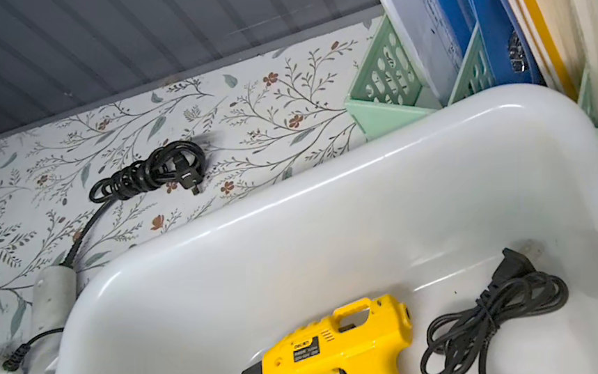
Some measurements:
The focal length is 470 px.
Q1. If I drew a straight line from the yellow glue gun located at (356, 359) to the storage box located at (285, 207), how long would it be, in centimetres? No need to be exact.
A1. 11

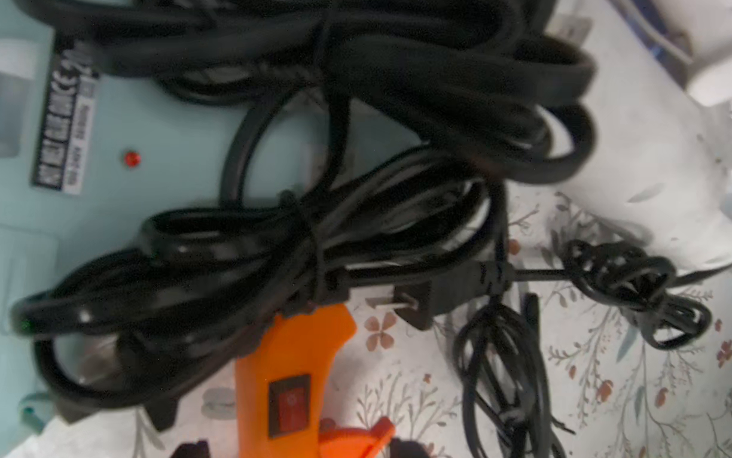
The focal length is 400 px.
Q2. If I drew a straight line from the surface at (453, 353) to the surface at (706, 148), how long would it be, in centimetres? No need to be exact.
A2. 10

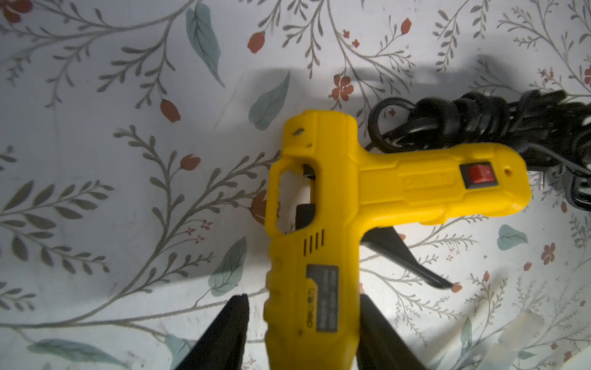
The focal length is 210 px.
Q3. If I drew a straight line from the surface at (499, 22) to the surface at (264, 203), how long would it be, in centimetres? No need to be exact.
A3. 19

